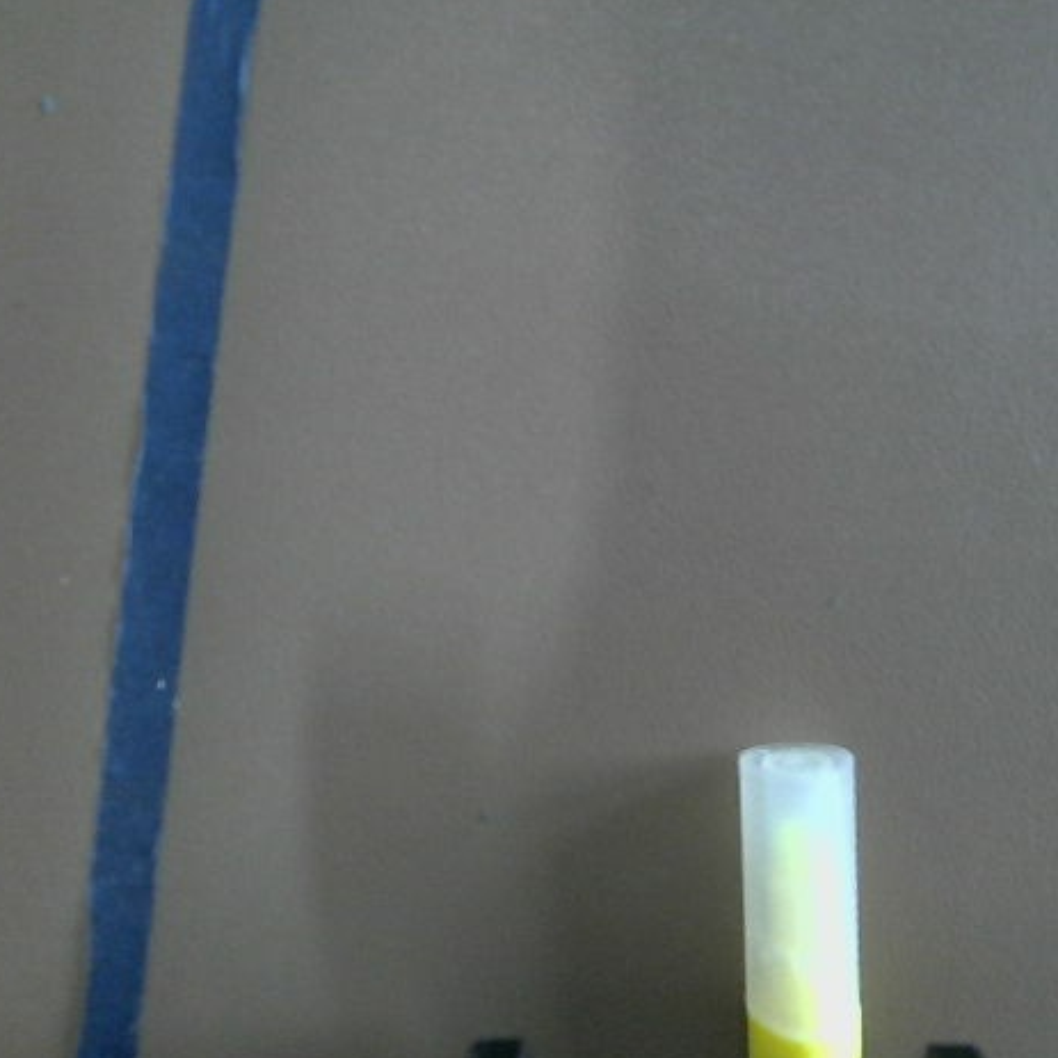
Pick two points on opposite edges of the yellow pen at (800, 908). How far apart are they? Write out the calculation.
Physical size ≈ 1.6 cm
Endpoints: (743, 910), (858, 907)
Size in pixels = √((858 - 743)² + (910 - 907)²) = 115 px
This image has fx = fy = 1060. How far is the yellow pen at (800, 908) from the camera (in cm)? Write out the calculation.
Distance from the camera = focal length × physical size / size in pixels = 1060 × 1.6 / 115 = 14.7 cm
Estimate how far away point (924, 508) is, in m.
0.150
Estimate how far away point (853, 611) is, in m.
0.150
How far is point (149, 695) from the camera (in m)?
0.155
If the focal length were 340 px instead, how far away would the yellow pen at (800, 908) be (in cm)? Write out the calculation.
Distance from the camera = focal length × physical size / size in pixels = 340 × 1.6 / 115 = 4.7 cm
